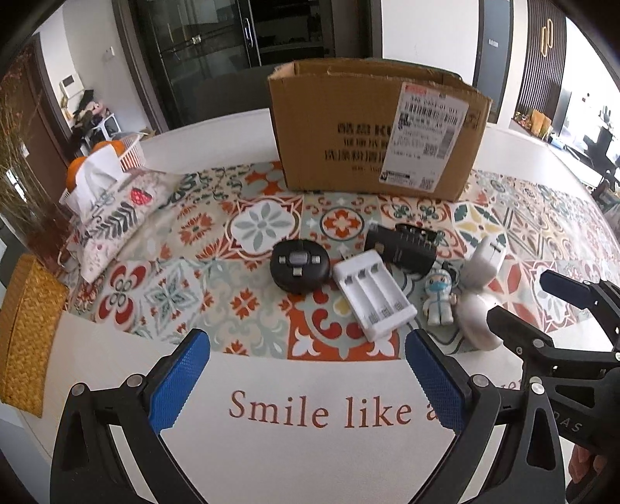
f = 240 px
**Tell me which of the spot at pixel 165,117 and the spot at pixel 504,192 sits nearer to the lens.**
The spot at pixel 504,192.

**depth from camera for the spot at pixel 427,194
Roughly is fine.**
27 cm.

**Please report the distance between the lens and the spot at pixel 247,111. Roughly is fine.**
54 cm.

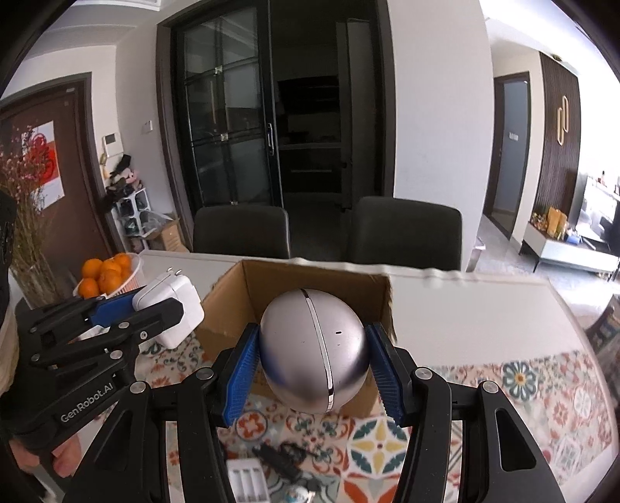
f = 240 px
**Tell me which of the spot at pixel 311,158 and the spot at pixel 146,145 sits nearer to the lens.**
The spot at pixel 146,145.

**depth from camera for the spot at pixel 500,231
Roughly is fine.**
241 cm.

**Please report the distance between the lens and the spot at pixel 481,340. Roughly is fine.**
37 cm.

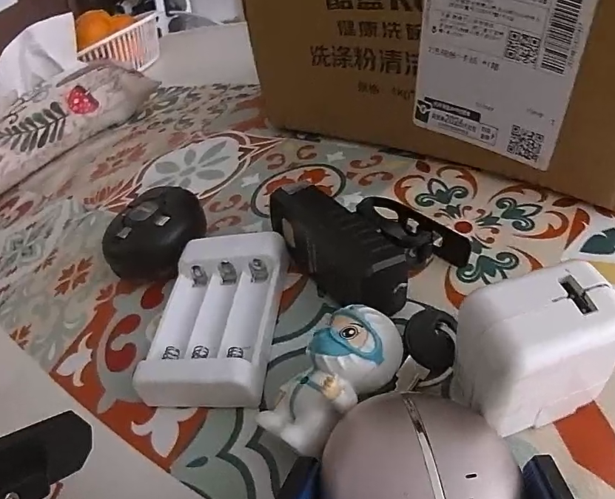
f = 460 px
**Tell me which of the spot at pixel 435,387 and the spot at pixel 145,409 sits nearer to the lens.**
The spot at pixel 435,387.

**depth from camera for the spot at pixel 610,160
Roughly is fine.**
17 cm.

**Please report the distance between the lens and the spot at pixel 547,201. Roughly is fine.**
20 cm.

